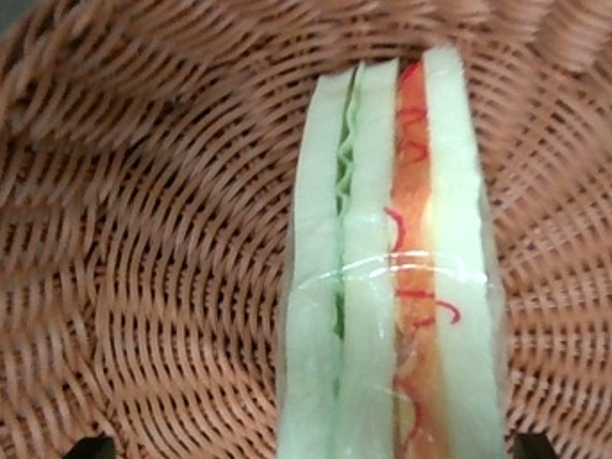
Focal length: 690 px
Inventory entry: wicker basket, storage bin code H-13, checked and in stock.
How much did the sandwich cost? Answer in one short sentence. I can't tell the sandwich's price from the photo.
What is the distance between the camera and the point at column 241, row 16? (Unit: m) About 0.213 m from the camera.
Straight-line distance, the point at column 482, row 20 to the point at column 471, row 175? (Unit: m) Close to 0.058 m.
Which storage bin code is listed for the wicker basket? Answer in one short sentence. The storage bin code listed is H-13.
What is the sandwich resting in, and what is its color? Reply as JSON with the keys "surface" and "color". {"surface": "woven basket", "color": "brown"}
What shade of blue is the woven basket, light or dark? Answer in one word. Brown
